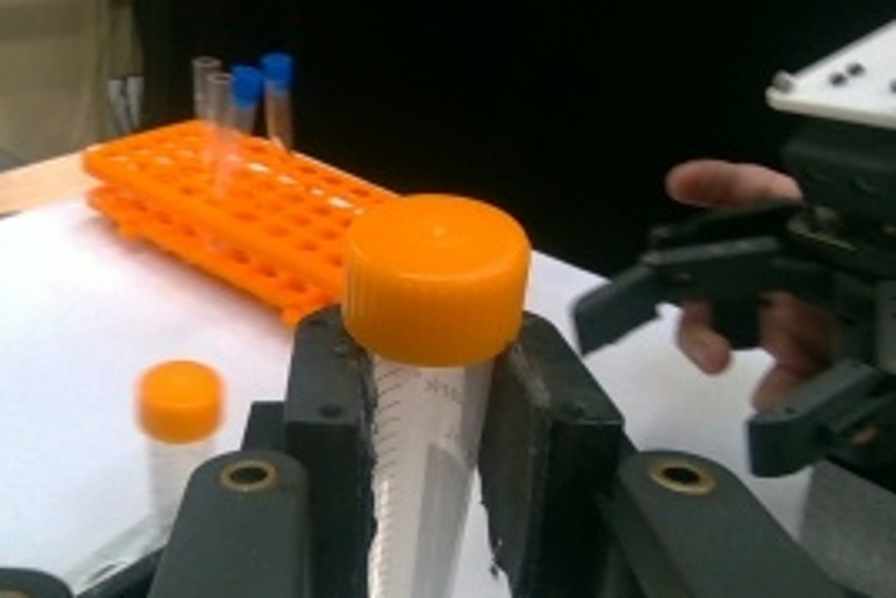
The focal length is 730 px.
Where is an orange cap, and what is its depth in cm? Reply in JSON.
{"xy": [436, 245], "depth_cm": 8.3}
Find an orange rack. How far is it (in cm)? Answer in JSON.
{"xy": [252, 222], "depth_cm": 42.7}
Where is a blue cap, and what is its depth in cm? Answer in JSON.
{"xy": [279, 61], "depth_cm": 43.5}
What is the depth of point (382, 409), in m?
0.088
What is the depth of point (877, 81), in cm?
23.5
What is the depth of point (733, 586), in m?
0.056
